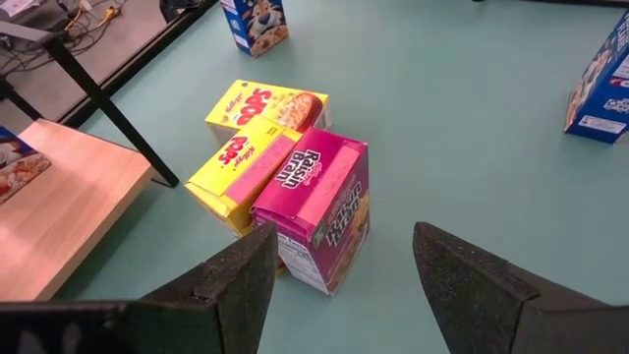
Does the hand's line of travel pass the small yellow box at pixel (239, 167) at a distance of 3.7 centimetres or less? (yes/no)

no

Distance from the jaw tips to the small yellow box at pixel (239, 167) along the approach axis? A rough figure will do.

9 centimetres

